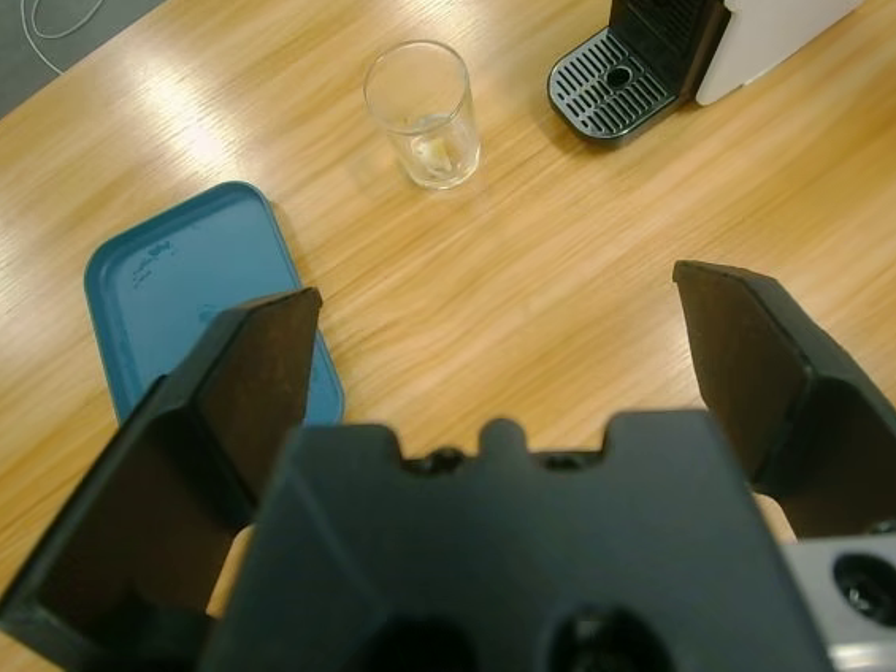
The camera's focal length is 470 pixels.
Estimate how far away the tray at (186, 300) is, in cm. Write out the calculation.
Physical span ≈ 17.5 cm
Edge pixels: (98, 343), (272, 211)
Span in pixels = √((272 - 98)² + (343 - 211)²) = 218 px
Distance = focal length · physical span / span in pixels = 470 · 17.5 / 218 = 37.7 cm
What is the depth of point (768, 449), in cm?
8.4
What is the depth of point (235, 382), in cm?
8.4
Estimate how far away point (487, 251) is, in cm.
37.3
